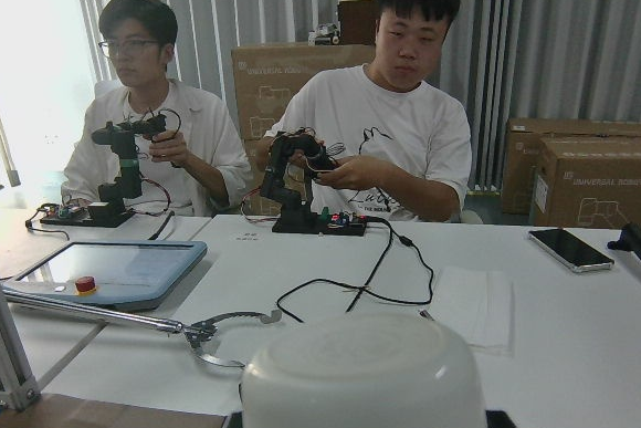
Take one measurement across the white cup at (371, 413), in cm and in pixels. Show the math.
True size ≈ 5.8 cm
Edges: (242, 413), (485, 413)
Size in the image = 485 - 242 = 243 px
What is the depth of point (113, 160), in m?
1.53
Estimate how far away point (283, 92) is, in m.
2.80
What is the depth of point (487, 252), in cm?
97.6
